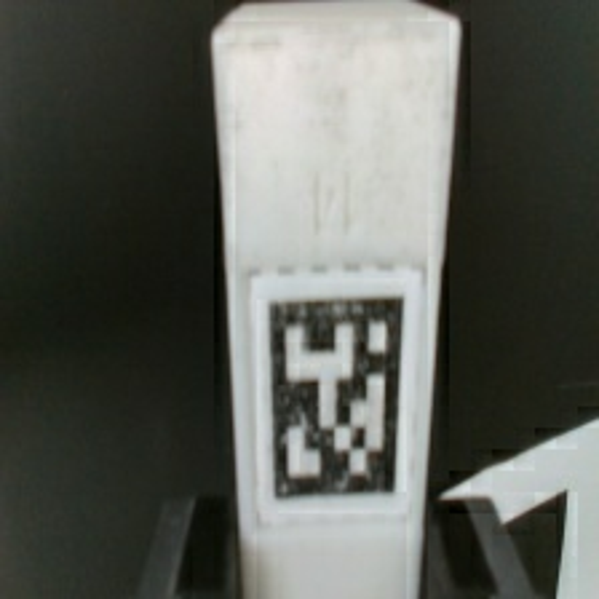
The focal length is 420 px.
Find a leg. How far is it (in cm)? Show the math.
Position in the image: (335, 242)
Opposite edges: (228, 299), (439, 299)
Span in pixels = 439 - 228 = 211 px
Physical span ≈ 2.7 cm
Distance = focal length · physical span / span in pixels = 420 · 2.7 / 211 = 5.4 cm
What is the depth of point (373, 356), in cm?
5.5
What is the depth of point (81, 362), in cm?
8.7
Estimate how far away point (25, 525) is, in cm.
9.4
